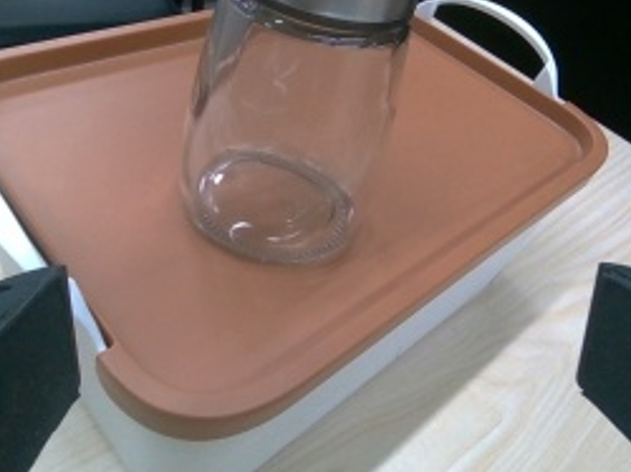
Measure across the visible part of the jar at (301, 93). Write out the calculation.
Physical size ≈ 5.8 cm
Opposite edges: (200, 68), (391, 116)
Size in the image = sqrt((391 - 200)^2 + (116 - 68)^2) = 197 px
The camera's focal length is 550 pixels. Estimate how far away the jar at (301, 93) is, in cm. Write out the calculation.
Depth = focal length * physical size / size in the image = 550 * 5.8 / 197 = 16.2 cm
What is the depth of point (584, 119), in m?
0.264
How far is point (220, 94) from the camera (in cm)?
15.4
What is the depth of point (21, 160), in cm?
19.2
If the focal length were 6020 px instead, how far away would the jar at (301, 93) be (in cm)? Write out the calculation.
Depth = focal length * physical size / size in the image = 6020 * 5.8 / 197 = 177.2 cm
